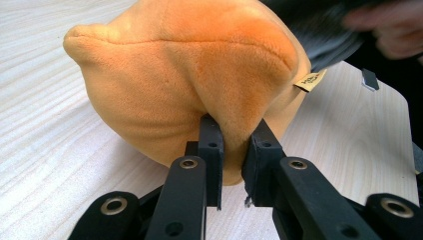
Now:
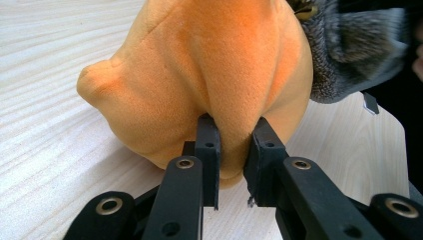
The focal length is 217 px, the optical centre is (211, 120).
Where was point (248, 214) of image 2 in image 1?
[245, 214]
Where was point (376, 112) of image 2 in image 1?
[376, 88]
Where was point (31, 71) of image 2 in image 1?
[10, 95]
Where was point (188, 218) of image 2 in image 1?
on the gripper
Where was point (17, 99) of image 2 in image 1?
out of view
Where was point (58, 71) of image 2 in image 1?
[38, 91]
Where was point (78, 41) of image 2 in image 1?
[56, 56]
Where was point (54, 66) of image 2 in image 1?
[34, 86]
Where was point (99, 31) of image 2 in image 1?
hidden
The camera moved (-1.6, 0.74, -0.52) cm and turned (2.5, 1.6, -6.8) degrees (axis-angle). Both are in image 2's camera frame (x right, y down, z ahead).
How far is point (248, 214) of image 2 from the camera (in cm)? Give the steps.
Same point in image 1: (245, 214)
Lens distortion: small
With the camera's turn undone = (245, 214) rotated by (-2.5, -1.6, 6.8) degrees = (227, 228)
Disparity in x = 227 − 248 = -21 px
Pixels from centre = 227 − 211 = 16 px
Depth = (focal length × move right − pixels from centre × move ahead) ÷ disparity = (217 × (-1.6) − 16 × (-0.52)) ÷ (-21) = (-347.2 − (-8.32)) ÷ (-21) = -338.88 ÷ (-21) = 16.1 cm
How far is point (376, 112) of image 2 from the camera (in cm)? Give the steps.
Same point in image 1: (376, 88)
Lens distortion: small
With the camera's turn undone = (376, 88) rotated by (-2.5, -1.6, 6.8) degrees = (368, 117)
Disparity in x = 368 − 376 = -8 px, too small to triangulate
Depth ≈ 34.1 cm
